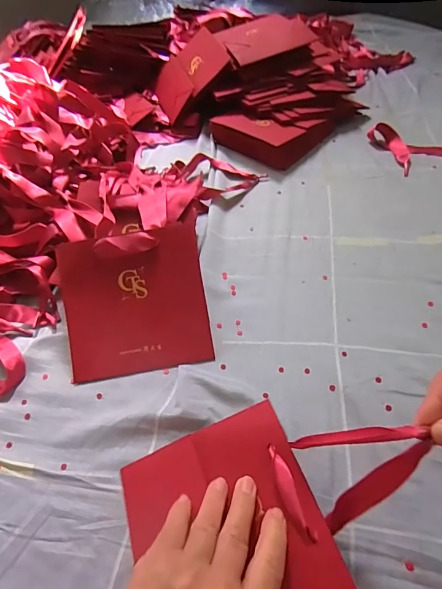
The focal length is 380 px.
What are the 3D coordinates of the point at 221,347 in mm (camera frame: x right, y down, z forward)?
(0, 53, 383)

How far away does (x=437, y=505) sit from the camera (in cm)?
27.9

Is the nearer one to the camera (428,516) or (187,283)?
(428,516)

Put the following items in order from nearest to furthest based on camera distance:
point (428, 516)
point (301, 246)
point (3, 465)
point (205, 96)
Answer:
point (428, 516)
point (3, 465)
point (301, 246)
point (205, 96)

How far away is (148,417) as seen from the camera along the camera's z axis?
33.3cm

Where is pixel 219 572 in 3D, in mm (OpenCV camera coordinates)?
(-1, 155, 212)

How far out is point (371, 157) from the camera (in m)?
0.57

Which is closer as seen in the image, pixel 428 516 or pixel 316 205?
pixel 428 516

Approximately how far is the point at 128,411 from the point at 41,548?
0.12 meters

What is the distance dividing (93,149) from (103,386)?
35.6cm

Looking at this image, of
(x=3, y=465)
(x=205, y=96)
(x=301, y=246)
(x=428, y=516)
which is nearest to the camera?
(x=428, y=516)

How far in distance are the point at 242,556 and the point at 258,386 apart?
0.469ft

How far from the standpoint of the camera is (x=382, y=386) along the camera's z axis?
1.133 feet

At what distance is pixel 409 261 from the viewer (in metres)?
0.44

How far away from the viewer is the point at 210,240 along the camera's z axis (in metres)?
0.47

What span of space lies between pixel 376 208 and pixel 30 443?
47.7cm

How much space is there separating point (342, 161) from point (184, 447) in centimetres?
47.3

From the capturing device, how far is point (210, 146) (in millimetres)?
626

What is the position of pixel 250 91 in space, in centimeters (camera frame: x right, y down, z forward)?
(4.8, -33.2, 62.2)

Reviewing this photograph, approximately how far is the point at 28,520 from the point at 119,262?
0.751 ft

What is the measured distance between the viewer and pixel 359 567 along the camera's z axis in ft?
0.87

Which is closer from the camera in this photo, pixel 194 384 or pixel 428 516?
pixel 428 516

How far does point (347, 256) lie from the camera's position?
17.78 inches
